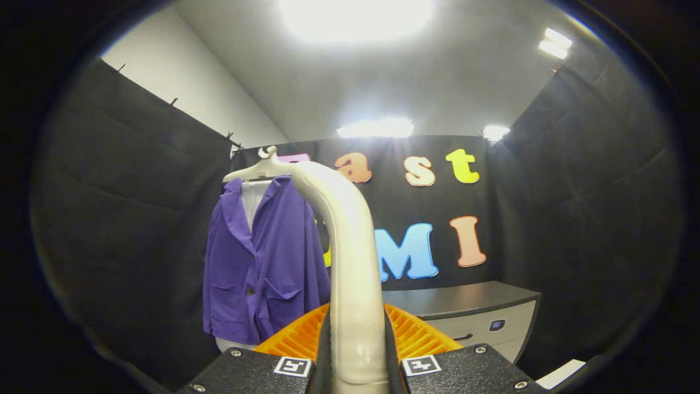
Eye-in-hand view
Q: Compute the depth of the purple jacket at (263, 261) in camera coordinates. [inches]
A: About 20.8 inches.
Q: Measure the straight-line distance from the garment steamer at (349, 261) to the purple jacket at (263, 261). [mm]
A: About 490 millimetres.
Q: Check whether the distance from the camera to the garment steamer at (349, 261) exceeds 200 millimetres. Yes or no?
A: No.
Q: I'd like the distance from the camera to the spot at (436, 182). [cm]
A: About 115.7 centimetres.
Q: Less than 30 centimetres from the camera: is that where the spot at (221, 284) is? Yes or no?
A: No.
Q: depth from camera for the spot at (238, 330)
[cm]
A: About 45.2 centimetres.
